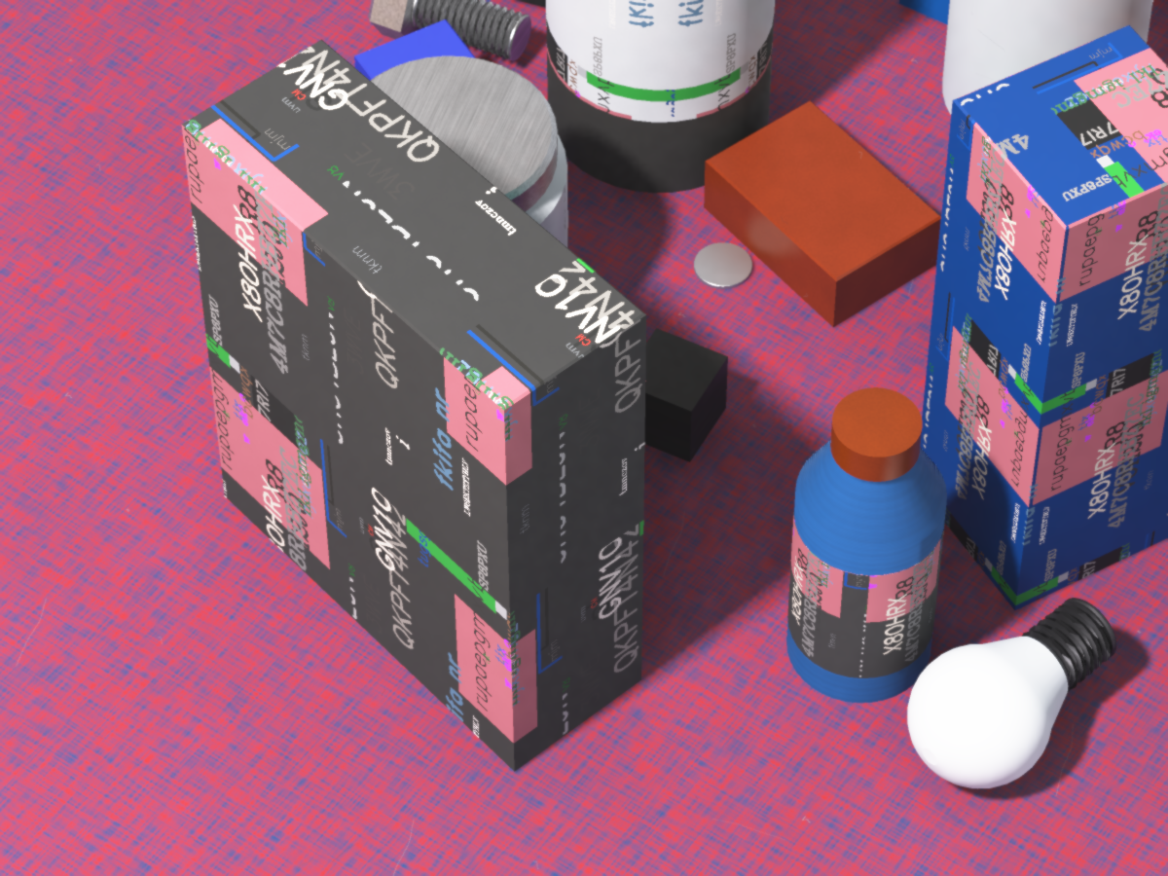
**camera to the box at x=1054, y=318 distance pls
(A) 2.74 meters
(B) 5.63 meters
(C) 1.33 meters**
C

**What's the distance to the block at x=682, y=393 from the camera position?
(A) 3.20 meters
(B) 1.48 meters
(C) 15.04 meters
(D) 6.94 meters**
B

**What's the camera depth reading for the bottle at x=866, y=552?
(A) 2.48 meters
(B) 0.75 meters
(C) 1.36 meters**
C

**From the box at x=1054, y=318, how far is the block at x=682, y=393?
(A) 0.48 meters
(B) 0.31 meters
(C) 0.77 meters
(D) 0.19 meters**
D

